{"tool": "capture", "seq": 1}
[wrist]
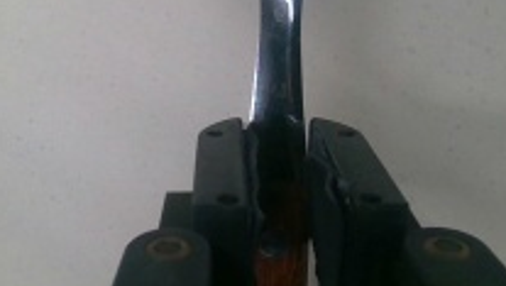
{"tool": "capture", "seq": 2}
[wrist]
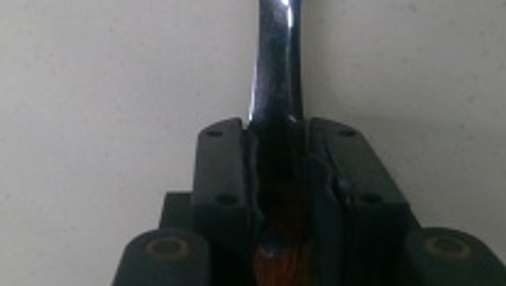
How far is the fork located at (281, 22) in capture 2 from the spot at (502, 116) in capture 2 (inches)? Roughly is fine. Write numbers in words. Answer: Two inches
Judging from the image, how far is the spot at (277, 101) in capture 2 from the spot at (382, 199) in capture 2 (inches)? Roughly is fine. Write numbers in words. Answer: One inch
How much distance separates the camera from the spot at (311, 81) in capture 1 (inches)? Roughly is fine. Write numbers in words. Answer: Five inches
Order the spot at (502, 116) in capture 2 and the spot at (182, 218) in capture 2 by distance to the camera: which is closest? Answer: The spot at (182, 218) in capture 2
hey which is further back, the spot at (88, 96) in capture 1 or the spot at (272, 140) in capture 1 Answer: The spot at (88, 96) in capture 1
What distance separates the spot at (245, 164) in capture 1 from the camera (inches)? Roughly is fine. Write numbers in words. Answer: Three inches
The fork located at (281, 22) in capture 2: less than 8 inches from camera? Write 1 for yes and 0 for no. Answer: 1
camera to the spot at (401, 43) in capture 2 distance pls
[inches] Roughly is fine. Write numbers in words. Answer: Four inches
